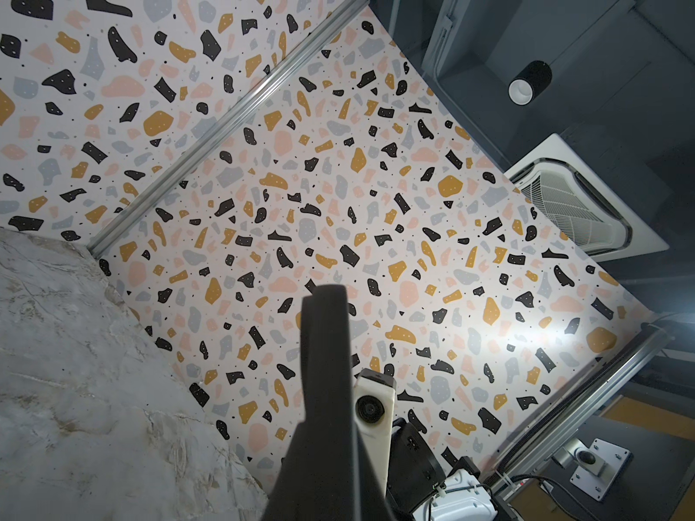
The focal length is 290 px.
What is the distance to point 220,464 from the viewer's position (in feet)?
1.80

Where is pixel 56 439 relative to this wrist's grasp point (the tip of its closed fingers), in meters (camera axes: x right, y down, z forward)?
(-0.364, 0.159, 0.242)

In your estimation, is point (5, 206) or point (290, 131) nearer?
point (5, 206)

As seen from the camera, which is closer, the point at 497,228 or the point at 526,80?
the point at 497,228

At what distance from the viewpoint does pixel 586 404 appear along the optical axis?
678 mm

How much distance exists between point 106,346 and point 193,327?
0.21 metres

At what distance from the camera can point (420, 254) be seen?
0.78 m

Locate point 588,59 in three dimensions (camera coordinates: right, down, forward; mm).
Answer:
(1681, -1321, 2293)

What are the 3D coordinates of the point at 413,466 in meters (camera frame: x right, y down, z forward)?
(0.061, 0.183, 0.276)

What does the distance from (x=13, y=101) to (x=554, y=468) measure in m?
1.20

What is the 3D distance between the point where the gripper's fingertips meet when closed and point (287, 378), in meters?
0.67

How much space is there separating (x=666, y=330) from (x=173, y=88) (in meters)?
1.17

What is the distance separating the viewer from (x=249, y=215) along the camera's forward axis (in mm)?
758

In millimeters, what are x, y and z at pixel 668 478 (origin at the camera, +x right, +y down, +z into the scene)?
(537, 342, 524)

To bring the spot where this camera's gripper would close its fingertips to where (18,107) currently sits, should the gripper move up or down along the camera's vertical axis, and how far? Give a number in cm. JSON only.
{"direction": "up", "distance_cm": 27.5}

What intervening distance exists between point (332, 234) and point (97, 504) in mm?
625

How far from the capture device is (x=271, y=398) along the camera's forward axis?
698mm

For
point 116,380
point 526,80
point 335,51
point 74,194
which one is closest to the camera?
point 116,380

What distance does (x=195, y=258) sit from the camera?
0.73 metres

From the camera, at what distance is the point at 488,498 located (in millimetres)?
420

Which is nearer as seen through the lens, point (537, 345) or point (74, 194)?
point (74, 194)

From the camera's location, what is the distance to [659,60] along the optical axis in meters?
2.04

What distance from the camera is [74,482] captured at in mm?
319

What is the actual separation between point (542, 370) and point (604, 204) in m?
1.89

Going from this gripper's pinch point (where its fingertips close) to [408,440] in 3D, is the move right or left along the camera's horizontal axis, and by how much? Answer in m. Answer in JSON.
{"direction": "right", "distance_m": 0.069}

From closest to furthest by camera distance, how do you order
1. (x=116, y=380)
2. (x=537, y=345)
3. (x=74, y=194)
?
(x=116, y=380) → (x=74, y=194) → (x=537, y=345)

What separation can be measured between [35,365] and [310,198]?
0.61m
